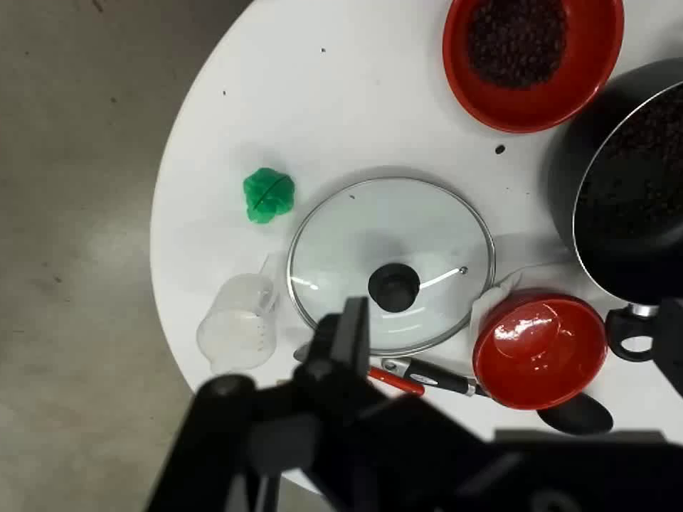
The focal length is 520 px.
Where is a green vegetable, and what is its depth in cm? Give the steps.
Pixel: (268, 196)
Edges: (266, 168), (273, 218)
Span in the image = √((273 − 266)² + (218 − 168)²) = 50 px
Actual span ≈ 5.3 cm
Depth = focal length × actual span / span in the image = 520 × 5.3 / 50 = 55.1 cm
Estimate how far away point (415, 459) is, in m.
0.083
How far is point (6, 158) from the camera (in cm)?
121.6
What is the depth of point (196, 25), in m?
1.115
